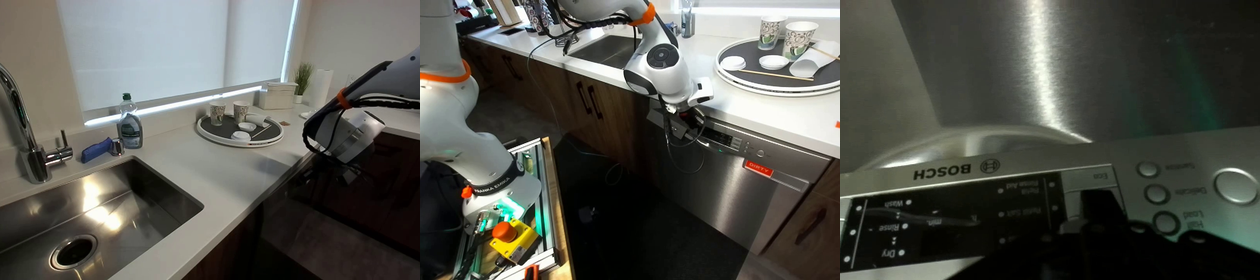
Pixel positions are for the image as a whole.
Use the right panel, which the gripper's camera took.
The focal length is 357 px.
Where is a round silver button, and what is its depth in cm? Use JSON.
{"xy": [1235, 186], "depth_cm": 18.6}
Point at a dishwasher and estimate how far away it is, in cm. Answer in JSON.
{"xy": [989, 58], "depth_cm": 33.4}
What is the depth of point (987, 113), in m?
0.275
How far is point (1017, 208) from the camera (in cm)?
19.0
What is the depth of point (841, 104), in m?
0.307
